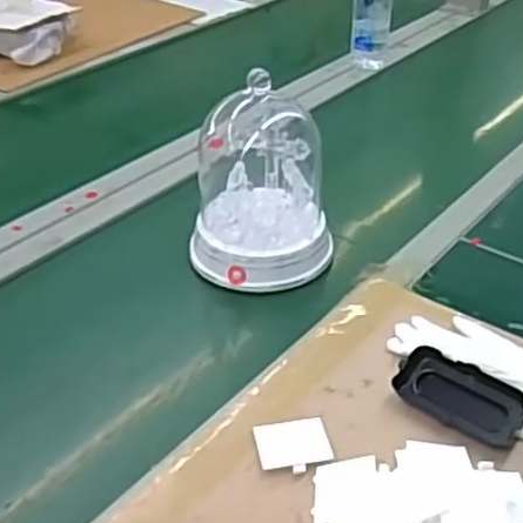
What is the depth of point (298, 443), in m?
0.61
